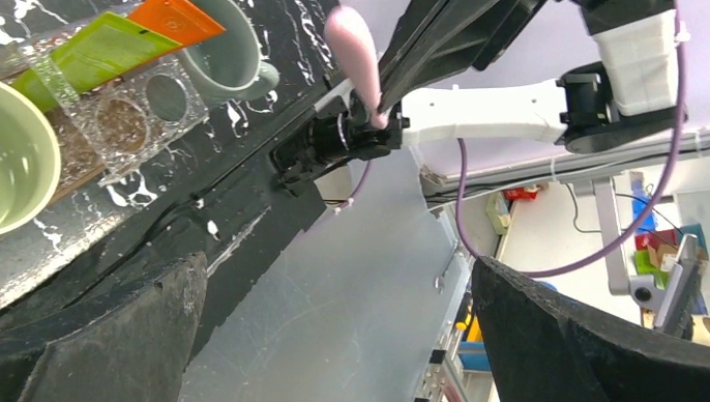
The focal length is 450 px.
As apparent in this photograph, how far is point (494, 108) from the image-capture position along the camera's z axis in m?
0.537

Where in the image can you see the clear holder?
[136,108]

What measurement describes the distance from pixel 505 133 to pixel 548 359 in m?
0.488

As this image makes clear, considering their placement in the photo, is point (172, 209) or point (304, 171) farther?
point (304, 171)

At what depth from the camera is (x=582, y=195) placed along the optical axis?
0.802 m

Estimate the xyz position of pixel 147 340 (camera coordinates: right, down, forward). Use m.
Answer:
(-0.049, 0.033, 0.103)

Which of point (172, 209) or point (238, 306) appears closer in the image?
point (172, 209)

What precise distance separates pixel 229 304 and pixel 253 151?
18.6 centimetres

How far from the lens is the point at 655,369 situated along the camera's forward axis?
0.062 m

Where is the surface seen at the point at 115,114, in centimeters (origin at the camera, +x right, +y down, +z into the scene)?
(-16.4, -5.9, 30.1)

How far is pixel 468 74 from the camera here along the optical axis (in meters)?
0.802

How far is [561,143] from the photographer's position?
21.36 inches

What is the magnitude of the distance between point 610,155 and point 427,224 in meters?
0.343

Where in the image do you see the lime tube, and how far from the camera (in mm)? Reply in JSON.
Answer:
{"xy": [89, 56], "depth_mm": 261}

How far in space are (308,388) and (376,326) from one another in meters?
0.175

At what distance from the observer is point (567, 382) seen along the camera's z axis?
0.087 metres

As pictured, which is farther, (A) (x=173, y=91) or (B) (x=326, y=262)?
(B) (x=326, y=262)

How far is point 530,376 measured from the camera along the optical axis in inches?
4.05

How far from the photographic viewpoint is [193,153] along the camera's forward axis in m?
0.475
